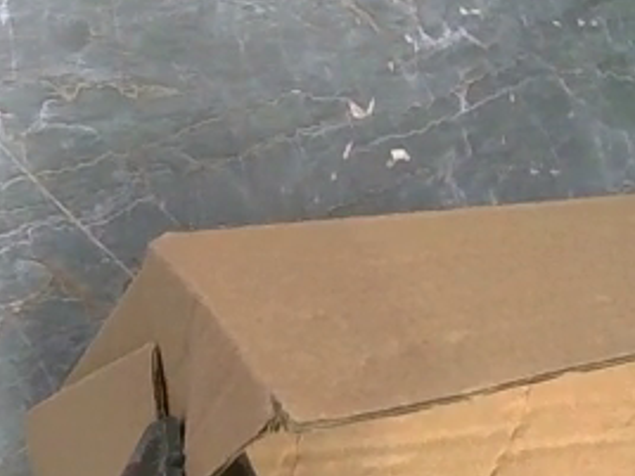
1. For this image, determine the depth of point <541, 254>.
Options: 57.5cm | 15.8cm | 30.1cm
15.8cm
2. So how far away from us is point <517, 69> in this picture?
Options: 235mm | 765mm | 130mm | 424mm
424mm
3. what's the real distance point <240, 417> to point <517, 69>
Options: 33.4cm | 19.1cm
33.4cm
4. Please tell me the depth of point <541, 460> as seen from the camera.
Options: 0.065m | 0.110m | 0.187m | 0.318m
0.187m
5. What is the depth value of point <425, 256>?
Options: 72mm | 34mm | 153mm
153mm
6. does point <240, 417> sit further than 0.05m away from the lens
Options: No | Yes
Yes
